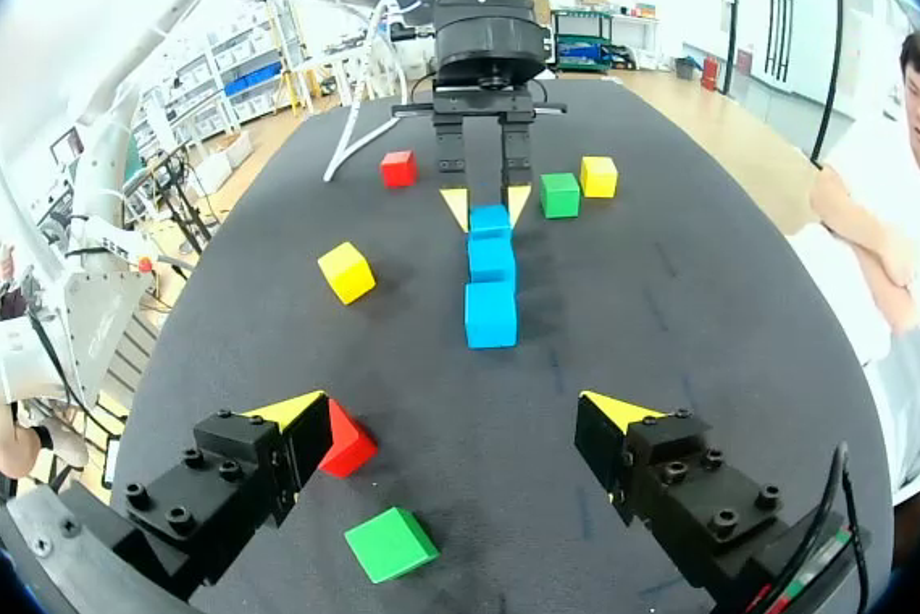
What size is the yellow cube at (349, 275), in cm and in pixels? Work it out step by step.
Actual size ≈ 4.1 cm
Endpoints: (333, 250), (362, 295)
Size in pixels = √((362 - 333)² + (295 - 250)²) = 54 px
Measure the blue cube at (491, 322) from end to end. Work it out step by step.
Actual size ≈ 4.0 cm
Endpoints: (491, 281), (491, 346)
Size in pixels = 346 - 281 = 65 px
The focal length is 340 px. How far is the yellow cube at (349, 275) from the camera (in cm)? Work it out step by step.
Distance from the camera = focal length × actual size / size in pixels = 340 × 4.1 / 54 = 25.8 cm
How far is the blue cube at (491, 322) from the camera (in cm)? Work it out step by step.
Distance from the camera = focal length × actual size / size in pixels = 340 × 4.0 / 65 = 20.9 cm
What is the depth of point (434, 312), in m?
0.240
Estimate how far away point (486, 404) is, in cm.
18.9
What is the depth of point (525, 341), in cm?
21.5
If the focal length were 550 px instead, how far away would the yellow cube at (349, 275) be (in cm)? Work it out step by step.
Distance from the camera = focal length × actual size / size in pixels = 550 × 4.1 / 54 = 41.8 cm
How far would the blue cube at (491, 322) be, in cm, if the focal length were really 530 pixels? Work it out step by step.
Distance from the camera = focal length × actual size / size in pixels = 530 × 4.0 / 65 = 32.6 cm
